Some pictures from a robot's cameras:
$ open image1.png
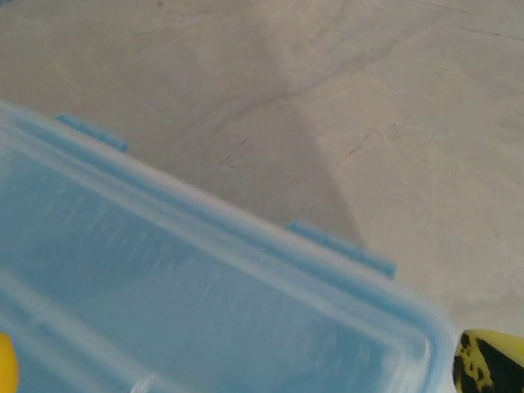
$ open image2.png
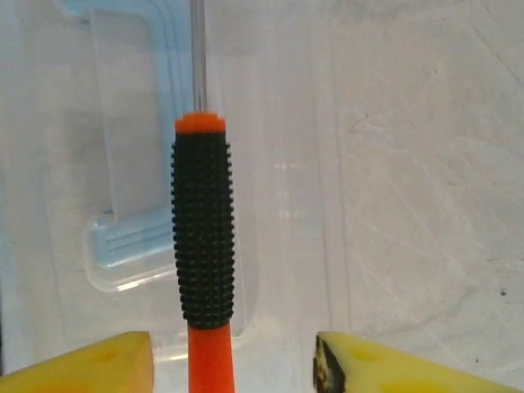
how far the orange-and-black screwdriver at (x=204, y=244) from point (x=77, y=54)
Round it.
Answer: Around 14 cm.
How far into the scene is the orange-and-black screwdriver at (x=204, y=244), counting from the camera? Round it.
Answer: Around 9 cm.
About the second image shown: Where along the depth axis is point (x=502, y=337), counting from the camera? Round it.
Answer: Around 27 cm.
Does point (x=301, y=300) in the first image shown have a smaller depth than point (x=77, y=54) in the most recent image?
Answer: No.
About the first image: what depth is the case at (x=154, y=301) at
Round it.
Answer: Around 27 cm.
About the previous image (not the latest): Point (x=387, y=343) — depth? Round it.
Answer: Around 24 cm.
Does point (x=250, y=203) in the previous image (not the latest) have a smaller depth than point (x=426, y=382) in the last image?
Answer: No.
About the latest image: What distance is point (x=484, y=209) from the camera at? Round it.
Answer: Around 25 cm.
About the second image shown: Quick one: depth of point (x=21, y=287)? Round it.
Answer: Around 19 cm.
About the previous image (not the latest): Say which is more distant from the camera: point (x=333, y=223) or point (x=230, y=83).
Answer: Point (x=230, y=83).
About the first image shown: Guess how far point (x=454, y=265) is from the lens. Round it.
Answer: Around 25 cm.
